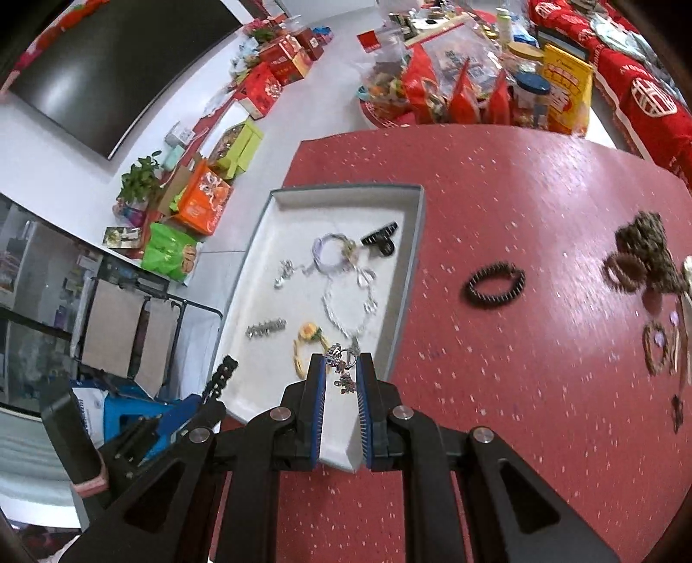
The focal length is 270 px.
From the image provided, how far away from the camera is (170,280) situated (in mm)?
1352

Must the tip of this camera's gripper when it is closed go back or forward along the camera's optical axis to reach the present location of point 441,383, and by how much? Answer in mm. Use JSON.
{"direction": "forward", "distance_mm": 96}

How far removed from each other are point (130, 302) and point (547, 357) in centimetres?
141.1

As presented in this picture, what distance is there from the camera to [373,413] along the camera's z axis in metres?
0.073

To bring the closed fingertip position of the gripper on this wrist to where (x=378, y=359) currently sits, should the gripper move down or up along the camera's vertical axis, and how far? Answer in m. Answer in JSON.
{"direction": "down", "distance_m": 0.026}

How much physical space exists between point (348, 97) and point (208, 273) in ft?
4.463

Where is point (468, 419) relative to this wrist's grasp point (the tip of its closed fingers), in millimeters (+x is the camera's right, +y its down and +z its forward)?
(117, 77, 75)

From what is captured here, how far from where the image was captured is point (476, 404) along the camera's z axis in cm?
20.5

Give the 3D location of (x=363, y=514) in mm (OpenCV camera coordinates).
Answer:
(26, 227, 206)

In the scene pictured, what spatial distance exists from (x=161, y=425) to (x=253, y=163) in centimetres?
162.7

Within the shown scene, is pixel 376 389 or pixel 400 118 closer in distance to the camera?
pixel 376 389

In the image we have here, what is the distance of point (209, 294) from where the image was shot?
1.233 metres

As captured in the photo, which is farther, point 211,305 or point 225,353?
point 211,305

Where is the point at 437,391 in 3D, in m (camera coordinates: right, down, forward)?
(0.091, 0.089, 0.225)

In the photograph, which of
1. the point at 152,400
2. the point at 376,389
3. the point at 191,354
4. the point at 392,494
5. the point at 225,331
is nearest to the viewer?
the point at 376,389

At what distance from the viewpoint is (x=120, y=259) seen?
3.363ft

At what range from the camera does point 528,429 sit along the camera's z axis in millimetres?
175

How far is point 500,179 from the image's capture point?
25.7 centimetres

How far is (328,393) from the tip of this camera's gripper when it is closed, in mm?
149

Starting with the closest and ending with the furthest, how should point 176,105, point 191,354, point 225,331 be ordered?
point 225,331 → point 191,354 → point 176,105

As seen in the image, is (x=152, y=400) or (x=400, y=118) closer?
(x=400, y=118)

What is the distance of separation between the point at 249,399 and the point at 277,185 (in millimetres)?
1224

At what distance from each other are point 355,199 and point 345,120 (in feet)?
4.201

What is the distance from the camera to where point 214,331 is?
113.9cm

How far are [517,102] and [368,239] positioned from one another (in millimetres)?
611

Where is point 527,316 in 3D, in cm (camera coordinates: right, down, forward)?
(18.1, 2.0, 20.8)

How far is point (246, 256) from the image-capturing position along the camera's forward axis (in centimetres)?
33.0
